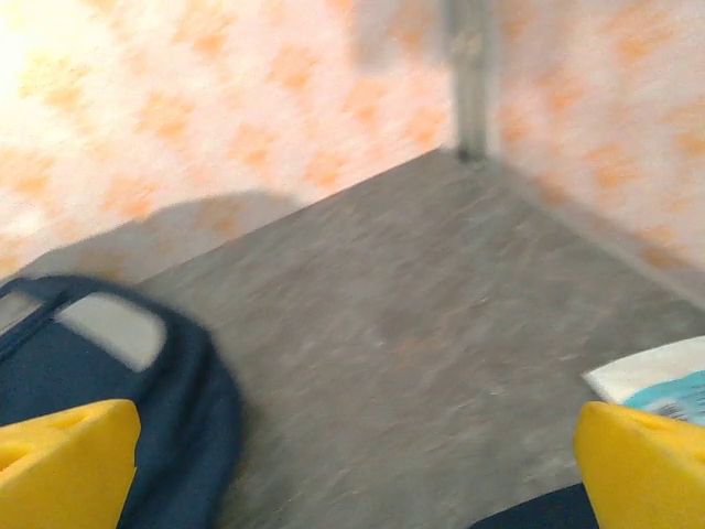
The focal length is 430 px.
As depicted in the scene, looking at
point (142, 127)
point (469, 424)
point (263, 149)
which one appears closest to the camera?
point (469, 424)

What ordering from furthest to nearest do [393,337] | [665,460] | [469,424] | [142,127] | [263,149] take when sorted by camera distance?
1. [263,149]
2. [142,127]
3. [393,337]
4. [469,424]
5. [665,460]

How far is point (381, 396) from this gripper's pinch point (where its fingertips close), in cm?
24.4

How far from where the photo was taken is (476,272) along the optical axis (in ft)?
1.322

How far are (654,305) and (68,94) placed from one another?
53.6 cm

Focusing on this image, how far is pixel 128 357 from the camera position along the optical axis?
28.4 centimetres

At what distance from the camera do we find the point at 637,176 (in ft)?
1.304

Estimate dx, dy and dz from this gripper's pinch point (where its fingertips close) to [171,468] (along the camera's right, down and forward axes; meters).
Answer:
(-0.108, 0.085, 0.153)

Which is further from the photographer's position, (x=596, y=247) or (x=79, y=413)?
(x=596, y=247)

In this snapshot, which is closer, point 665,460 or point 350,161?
point 665,460

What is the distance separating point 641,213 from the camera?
1.351ft

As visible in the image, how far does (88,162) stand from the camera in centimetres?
42.8

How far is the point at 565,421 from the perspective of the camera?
0.284 m

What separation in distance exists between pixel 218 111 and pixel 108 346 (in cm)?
27.1

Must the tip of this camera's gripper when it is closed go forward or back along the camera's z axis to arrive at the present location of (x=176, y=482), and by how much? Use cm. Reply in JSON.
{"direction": "forward", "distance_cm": 15.0}

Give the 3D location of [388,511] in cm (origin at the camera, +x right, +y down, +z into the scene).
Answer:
(2.0, 15.6, 26.7)

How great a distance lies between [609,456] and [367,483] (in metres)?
0.232

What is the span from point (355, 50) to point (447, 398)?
15.01 inches

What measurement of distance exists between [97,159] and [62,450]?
1.439 feet

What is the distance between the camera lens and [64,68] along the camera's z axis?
1.250 ft

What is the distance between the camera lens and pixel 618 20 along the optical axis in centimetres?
34.4

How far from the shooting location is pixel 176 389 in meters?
0.271

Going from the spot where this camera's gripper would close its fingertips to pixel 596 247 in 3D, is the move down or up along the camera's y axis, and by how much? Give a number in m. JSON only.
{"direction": "up", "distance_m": 0.048}

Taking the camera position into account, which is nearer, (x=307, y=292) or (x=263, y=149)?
(x=307, y=292)

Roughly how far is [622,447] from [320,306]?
0.346 metres

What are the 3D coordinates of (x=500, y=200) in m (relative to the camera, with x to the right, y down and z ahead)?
(0.160, -0.068, 0.478)

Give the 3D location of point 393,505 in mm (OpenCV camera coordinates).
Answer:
(23, 153, 269)
